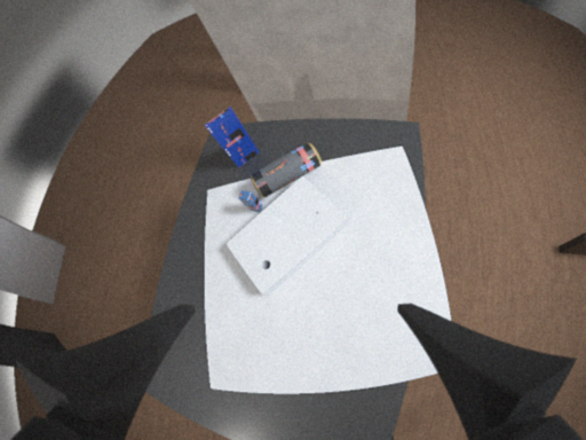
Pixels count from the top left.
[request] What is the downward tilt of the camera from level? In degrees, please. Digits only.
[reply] 64
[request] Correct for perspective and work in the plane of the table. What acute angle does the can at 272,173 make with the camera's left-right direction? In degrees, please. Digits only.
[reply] 26
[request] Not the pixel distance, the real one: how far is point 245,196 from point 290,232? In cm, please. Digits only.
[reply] 10.4
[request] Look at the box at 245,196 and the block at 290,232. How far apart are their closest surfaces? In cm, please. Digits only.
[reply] 2.2
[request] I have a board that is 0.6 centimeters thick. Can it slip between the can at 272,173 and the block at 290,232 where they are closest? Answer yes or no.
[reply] yes
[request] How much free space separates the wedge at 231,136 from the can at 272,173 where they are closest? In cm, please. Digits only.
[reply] 7.4
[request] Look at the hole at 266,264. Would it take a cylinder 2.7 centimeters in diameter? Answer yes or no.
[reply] no
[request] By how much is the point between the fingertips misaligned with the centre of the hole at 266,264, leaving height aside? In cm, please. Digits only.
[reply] 14.3
